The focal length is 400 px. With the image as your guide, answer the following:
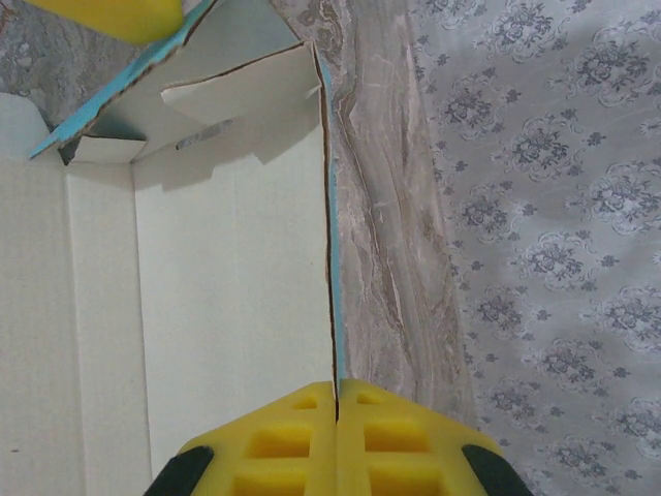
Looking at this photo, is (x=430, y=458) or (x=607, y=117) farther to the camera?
(x=607, y=117)

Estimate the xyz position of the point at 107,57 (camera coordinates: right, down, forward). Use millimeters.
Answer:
(-109, -93, 194)

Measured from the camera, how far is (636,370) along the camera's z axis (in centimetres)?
39.3

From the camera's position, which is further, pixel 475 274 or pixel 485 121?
pixel 475 274

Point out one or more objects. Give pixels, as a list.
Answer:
- raised side wall [328, 207]

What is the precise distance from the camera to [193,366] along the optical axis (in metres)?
0.152

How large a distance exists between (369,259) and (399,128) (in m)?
0.138

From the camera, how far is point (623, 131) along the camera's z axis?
35.3 cm

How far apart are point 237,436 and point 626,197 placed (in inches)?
16.44

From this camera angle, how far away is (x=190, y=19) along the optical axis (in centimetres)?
8.8

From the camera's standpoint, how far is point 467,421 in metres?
0.463

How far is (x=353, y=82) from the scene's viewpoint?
33.9 centimetres

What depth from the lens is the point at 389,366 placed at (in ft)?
1.161

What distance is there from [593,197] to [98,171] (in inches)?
15.98

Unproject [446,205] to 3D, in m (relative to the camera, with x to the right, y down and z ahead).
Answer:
(0.135, -0.051, 0.474)

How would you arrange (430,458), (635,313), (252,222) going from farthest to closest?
(635,313)
(252,222)
(430,458)

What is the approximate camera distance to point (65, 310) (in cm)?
16.1

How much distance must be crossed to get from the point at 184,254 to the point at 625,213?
0.391 meters
